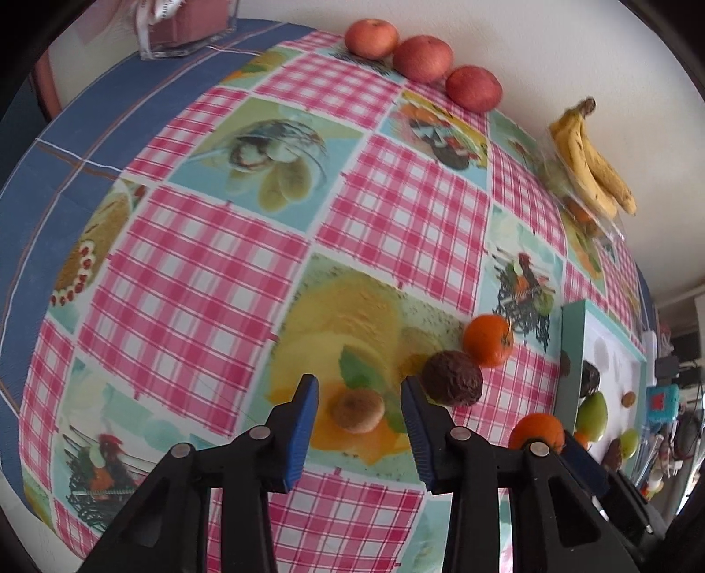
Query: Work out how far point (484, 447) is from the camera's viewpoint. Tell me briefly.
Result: The z-distance from the camera to point (484, 447) is 68 mm.
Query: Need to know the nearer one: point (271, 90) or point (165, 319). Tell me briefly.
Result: Between point (271, 90) and point (165, 319), the lens is nearest to point (165, 319).
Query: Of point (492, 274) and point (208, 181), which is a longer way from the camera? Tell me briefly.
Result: Of point (492, 274) and point (208, 181), the more distant from the viewpoint is point (492, 274).
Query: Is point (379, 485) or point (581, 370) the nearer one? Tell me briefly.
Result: Between point (379, 485) and point (581, 370), the lens is nearest to point (379, 485).
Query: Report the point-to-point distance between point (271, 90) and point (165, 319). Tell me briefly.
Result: Point (165, 319) lies at a distance from point (271, 90) of about 216 mm.
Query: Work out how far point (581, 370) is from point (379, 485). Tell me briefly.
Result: Measured in 3D, the distance from point (581, 370) to point (379, 485) is 188 mm.
